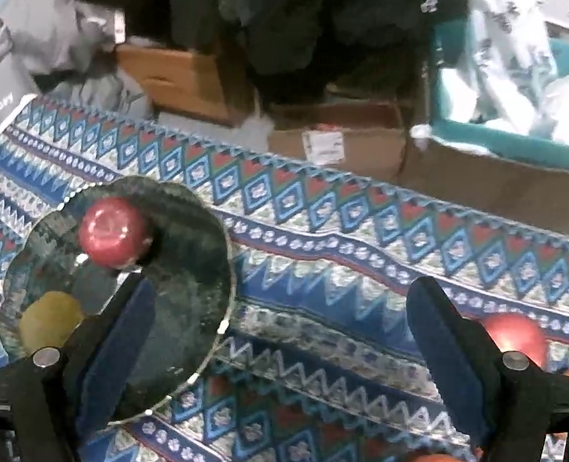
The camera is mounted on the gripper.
The point at <475, 152> appears at a camera distance of 45.3 centimetres.
Measured from the camera, the point at <456, 323> is 8.7 centimetres away.
By my estimate, the point at <89, 333> is 8.4 centimetres from the camera.
